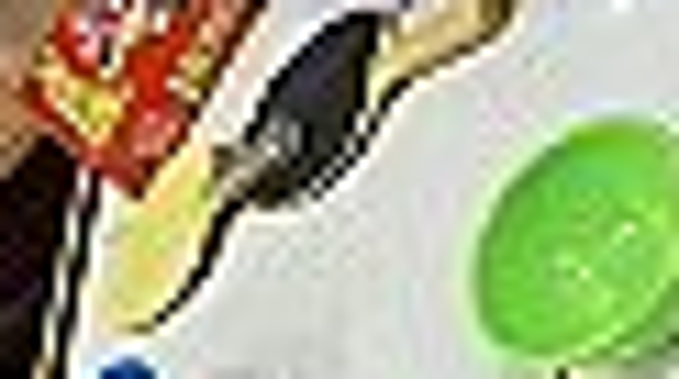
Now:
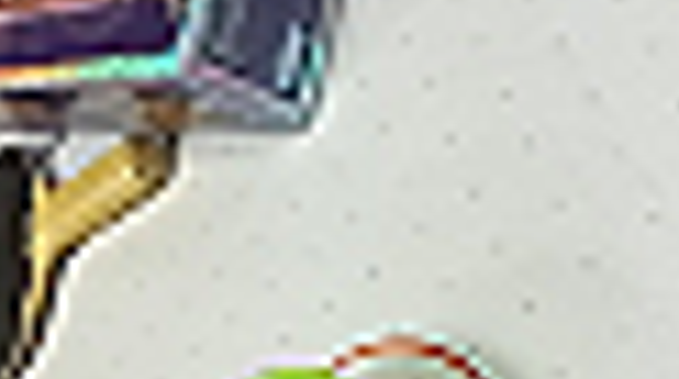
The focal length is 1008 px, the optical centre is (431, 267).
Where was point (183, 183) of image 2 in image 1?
[514, 34]
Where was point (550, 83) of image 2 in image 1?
out of view
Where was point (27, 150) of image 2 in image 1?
[371, 14]
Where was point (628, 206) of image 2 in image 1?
out of view
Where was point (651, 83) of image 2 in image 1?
out of view
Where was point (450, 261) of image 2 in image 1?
out of view
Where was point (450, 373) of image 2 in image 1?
out of view
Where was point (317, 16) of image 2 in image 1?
out of view
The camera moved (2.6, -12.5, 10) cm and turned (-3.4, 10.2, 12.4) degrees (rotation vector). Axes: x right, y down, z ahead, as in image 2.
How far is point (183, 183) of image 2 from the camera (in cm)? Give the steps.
Match in image 1: (514, 34)
Lens distortion: small
Corrected for the turn = (514, 34) rotated by (3.4, -10.2, -12.4) degrees = (275, -24)
Shift in y = -24 - 183 = -207 px
Pixels from centre = -24 - 267 = -291 px
Depth = (focal length · move down - pixels from centre · move ahead) / shift = (1008 · (-12.5) - (-291) · 10) / (-207) = (-12600 - (-2910)) / (-207) = -9690 / (-207) = 46.8 cm
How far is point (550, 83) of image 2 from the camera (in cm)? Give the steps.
Match in image 1: out of view, so can't triangulate
Estimated depth ≈ 33.9 cm
